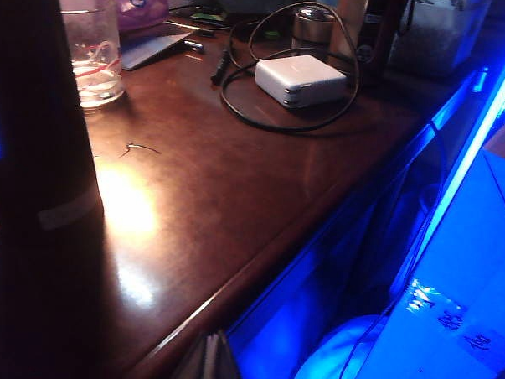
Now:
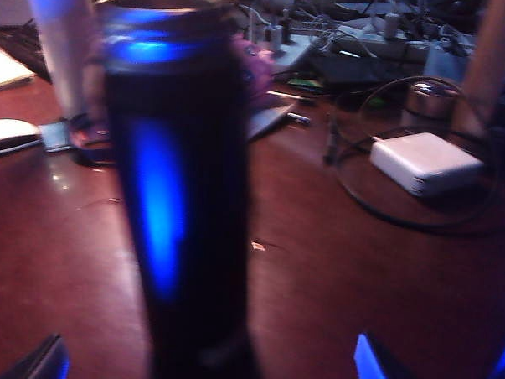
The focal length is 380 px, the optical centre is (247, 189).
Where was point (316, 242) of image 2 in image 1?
[187, 144]
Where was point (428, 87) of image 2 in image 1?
[309, 12]
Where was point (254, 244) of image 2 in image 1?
[127, 147]
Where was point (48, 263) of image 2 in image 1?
out of view
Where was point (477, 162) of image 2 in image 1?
[343, 77]
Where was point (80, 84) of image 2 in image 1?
out of view
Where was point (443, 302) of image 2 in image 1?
[288, 183]
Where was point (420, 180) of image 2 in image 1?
[290, 92]
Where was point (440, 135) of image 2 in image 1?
[317, 56]
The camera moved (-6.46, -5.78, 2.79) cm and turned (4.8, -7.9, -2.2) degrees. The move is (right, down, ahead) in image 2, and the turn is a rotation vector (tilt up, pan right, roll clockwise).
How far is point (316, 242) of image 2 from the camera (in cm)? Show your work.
Same point in image 1: (187, 144)
Lens distortion: small
With the camera's turn undone = (187, 144) rotated by (-4.8, 7.9, 2.2) degrees = (241, 175)
Shift in x = 241 - 316 = -75 px
Pixels from centre = 241 - 247 = -6 px
Depth = (focal length · move right - pixels from centre · move ahead) / shift = (380 · (-6.46) - (-6) · 2.79) / (-75) = (-2454.8 - (-16.74)) / (-75) = -2438.06 / (-75) = 32.5 cm
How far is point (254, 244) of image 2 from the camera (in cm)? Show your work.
Same point in image 1: (127, 147)
Lens distortion: small
With the camera's turn undone = (127, 147) rotated by (-4.8, 7.9, 2.2) degrees = (184, 176)
Shift in x = 184 - 254 = -70 px
Pixels from centre = 184 - 247 = -63 px
Depth = (focal length · move right - pixels from centre · move ahead) / shift = (380 · (-6.46) - (-63) · 2.79) / (-70) = (-2454.8 - (-175.77)) / (-70) = -2279.03 / (-70) = 32.6 cm
